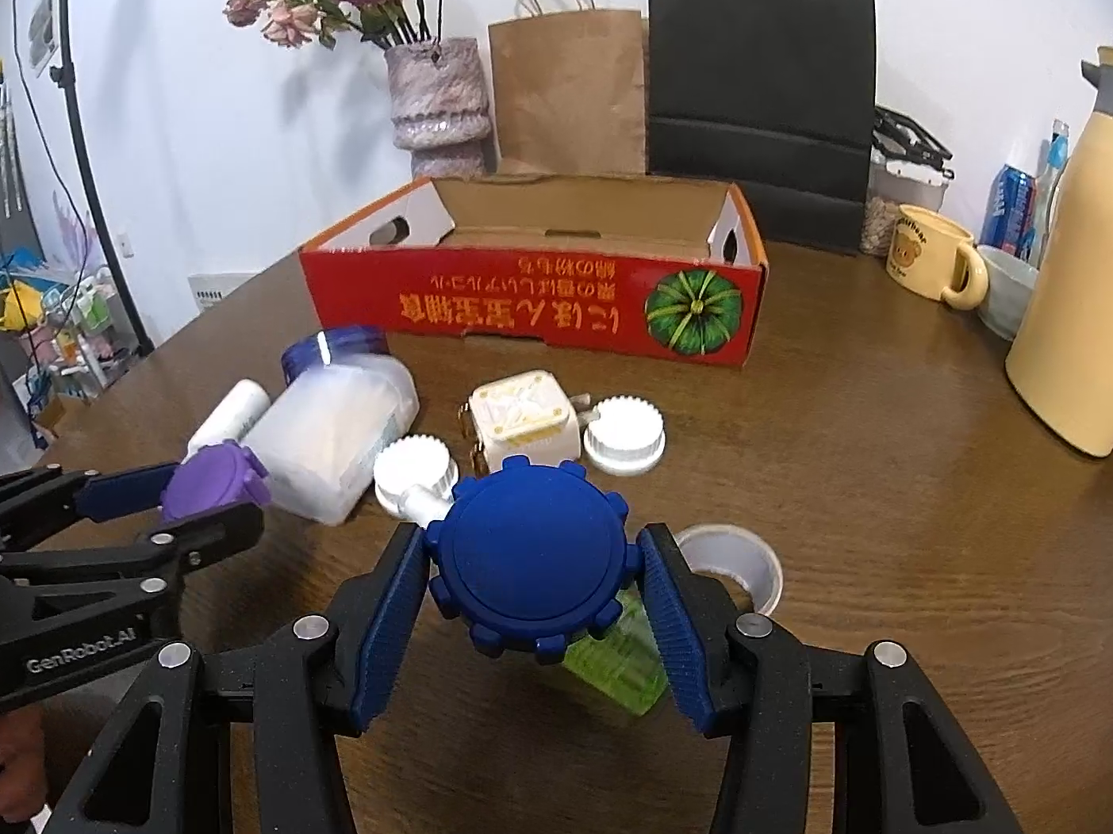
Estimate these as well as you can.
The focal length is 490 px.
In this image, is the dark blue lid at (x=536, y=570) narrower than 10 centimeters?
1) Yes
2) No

1)

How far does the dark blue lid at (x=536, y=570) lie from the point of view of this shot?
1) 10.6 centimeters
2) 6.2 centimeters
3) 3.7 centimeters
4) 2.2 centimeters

1)

